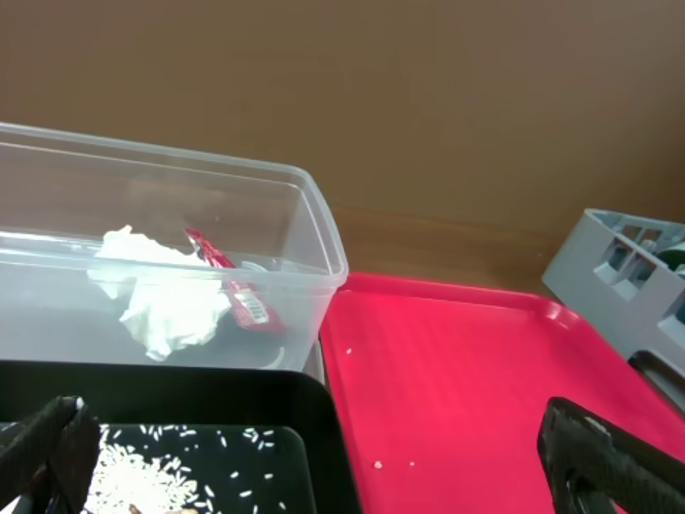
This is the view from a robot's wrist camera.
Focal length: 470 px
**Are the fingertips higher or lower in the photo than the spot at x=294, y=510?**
Higher.

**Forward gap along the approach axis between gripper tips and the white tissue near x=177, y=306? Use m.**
About 0.161 m.

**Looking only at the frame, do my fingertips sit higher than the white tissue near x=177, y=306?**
No.

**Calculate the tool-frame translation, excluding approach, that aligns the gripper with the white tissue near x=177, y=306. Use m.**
0.083 m to the left, then 0.073 m down.

